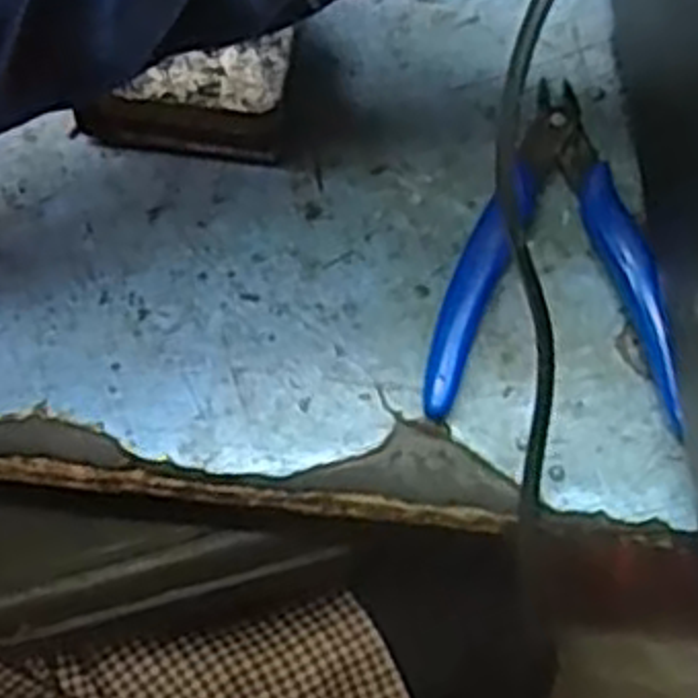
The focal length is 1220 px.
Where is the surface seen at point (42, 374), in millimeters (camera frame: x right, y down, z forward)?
(-92, 8, 361)

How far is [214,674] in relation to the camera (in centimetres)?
57.5

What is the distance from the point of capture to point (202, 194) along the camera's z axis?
39.7 centimetres

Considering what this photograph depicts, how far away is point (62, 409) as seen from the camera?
0.356 m

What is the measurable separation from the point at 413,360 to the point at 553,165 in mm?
84

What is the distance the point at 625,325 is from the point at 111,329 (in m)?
0.159

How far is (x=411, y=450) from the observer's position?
1.191 ft

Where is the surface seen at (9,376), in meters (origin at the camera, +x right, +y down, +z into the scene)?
(-0.102, 0.008, 0.361)

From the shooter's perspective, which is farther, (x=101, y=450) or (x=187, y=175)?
(x=187, y=175)

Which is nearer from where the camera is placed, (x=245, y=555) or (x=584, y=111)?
(x=584, y=111)

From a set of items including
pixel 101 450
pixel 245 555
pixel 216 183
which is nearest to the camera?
pixel 101 450

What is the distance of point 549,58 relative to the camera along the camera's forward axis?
424mm

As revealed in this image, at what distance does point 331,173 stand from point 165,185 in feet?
0.180

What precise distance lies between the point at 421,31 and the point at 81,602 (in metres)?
0.242

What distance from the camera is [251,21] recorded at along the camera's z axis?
0.288 meters

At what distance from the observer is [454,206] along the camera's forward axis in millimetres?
399

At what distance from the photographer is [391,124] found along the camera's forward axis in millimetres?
410

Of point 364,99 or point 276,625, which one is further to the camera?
point 276,625

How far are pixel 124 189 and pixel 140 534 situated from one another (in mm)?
135

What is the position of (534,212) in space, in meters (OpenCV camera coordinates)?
(0.060, -0.044, 0.398)

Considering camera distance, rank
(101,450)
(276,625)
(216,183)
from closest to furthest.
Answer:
(101,450), (216,183), (276,625)

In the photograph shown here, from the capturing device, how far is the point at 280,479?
0.354 m

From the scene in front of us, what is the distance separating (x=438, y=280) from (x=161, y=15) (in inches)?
5.82
